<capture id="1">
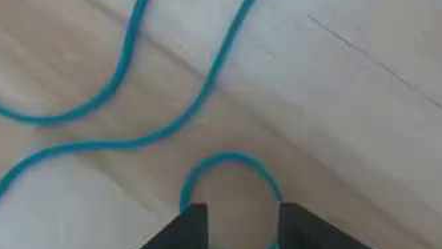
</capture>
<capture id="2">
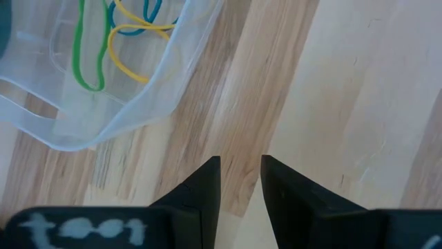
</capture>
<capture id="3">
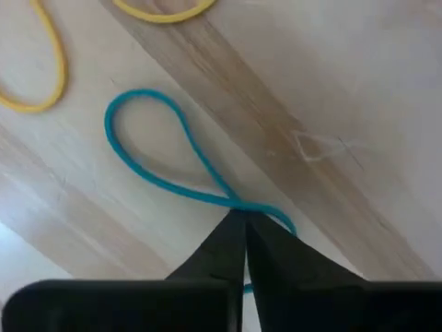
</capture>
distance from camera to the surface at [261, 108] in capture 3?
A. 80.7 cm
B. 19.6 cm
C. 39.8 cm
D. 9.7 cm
D
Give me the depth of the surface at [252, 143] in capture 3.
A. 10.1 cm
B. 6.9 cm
A
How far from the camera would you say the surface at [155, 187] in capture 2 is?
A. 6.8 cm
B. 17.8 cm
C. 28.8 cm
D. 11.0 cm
B
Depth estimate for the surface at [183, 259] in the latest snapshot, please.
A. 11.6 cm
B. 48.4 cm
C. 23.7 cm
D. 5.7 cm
A
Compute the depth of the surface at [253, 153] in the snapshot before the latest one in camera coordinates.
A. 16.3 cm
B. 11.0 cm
A
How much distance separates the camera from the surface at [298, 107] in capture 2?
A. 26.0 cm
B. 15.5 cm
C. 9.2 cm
B
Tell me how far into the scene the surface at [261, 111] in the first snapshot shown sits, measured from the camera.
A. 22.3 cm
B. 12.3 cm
B
